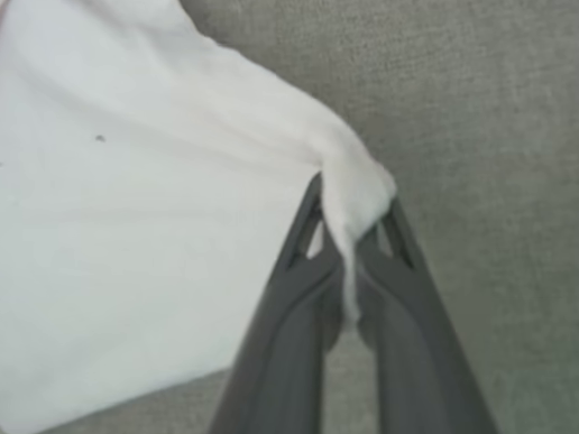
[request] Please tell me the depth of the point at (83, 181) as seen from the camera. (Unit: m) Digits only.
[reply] 0.150
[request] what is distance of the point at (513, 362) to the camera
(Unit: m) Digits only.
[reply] 0.132
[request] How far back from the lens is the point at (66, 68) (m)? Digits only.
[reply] 0.152
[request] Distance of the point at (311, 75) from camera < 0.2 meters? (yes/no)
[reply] Yes
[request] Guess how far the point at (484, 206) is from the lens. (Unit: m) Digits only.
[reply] 0.134
